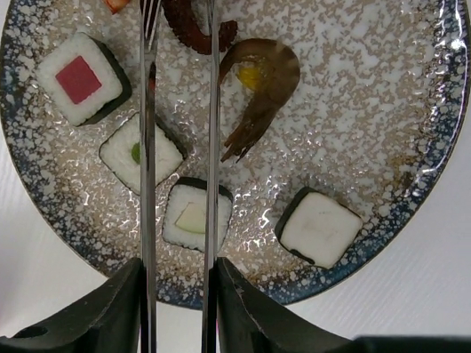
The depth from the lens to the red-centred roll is twenty centimetres.
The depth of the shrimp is twenty-one centimetres.
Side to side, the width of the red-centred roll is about four centimetres.
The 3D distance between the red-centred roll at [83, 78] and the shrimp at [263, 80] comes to eleven centimetres.
